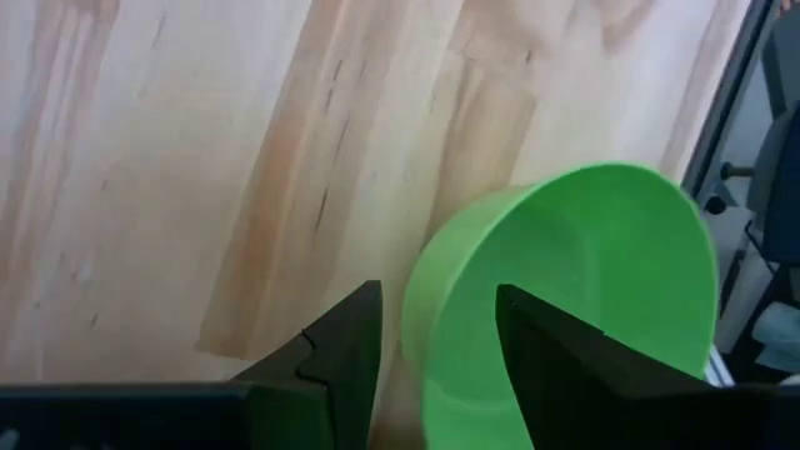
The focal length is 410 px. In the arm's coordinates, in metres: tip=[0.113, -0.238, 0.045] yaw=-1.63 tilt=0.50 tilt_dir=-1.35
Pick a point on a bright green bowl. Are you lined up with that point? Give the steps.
Bright green bowl: at (588, 288)
Where the gripper would land: (377, 259)
Offset right in the picture ≈ 0.091 m
Offset up in the picture ≈ -0.021 m
Picture right, in the arm's axes = (cos(yaw), sin(yaw)) = (cos(-1.63), sin(-1.63)) = (-0.059, -0.998)
Picture up, in the arm's axes = (-sin(yaw), cos(yaw)) = (0.998, -0.059)
Move = offset right · picture right + offset up · picture up = 0.091 · (-0.059, -0.998) + (-0.021) · (0.998, -0.059) = (-0.026, -0.090) m
New position = tip + move = (0.113, -0.238) + (-0.026, -0.090) = (0.087, -0.328) m
Length of the move = √((-0.026)² + (-0.090)²) = 0.094 m
Lined up (within 0.02 m)? 0.094 ≥ 0.02, so no
